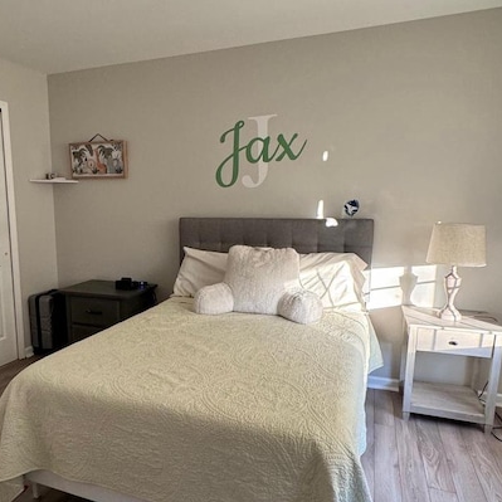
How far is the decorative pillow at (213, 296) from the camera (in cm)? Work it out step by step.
Edge pixels: (193, 299), (233, 299)
Real span ~ 25.7 cm
Apparent span = 233 - 193 = 40 px
Focal length ~ 420 px
Distance from the camera = focal length * real span / apparent span = 420 * 25.7 / 40 = 269.9 cm
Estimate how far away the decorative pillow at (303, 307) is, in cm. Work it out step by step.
Edge pixels: (278, 308), (322, 308)
Real span ~ 26.5 cm
Apparent span = 322 - 278 = 44 px
Distance from the camera = focal length * real span / apparent span = 420 * 26.5 / 44 = 253.0 cm
